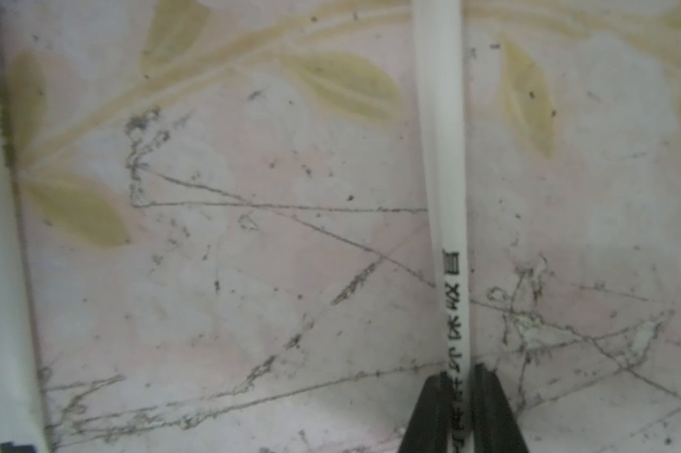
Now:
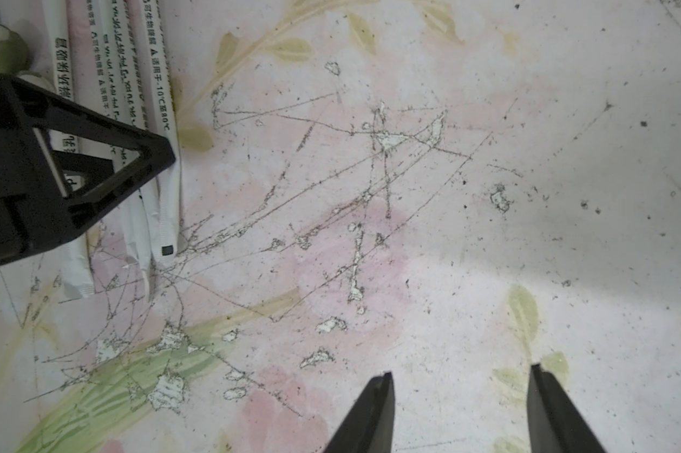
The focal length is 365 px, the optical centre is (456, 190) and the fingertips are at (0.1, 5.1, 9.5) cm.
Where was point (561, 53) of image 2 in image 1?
out of view
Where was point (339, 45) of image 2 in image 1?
[469, 110]
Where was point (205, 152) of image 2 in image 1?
[110, 250]
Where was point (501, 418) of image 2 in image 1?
out of view
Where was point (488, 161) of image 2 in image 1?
out of view
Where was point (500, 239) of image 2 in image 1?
out of view
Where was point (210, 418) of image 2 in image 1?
out of view
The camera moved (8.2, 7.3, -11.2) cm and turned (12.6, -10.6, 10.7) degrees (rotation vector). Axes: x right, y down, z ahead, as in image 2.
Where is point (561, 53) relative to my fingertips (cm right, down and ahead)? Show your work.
In image 1: out of view, so can't triangulate
Estimated depth ≈ 17.5 cm
Right of the camera ≈ 5.1 cm
Down from the camera ≈ -6.1 cm
From the fingertips = (right, down, depth) - fingertips = (5.1, -6.1, 17.5) - (0.1, 5.1, 9.5) = (5.0, -11.2, 8.0) cm
Is that point where the fingertips would close? no
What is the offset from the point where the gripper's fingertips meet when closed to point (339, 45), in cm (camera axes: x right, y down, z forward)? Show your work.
In image 1: (469, 110)
Lens distortion: small
Corrected for the turn = (469, 110) rotated by (-12.6, 10.6, -10.7) degrees = (529, 183)
Disparity in x = 529 - 339 = 190 px
Pixels from centre = 529 - 456 = 73 px
Depth = (focal length · move right - pixels from centre · move ahead) / disparity = (365 · 8.2 - 73 · (-11.2)) / 190 = (2993 - (-817.6)) / 190 = 3810.6 / 190 = 20.1 cm
Right of the camera ≈ -6.4 cm
Down from the camera ≈ -7.4 cm
From the fingertips = (right, down, depth) - fingertips = (-6.4, -7.4, 20.1) - (0.1, 5.1, 9.5) = (-6.5, -12.5, 10.6) cm
Is that point where the fingertips would close? no
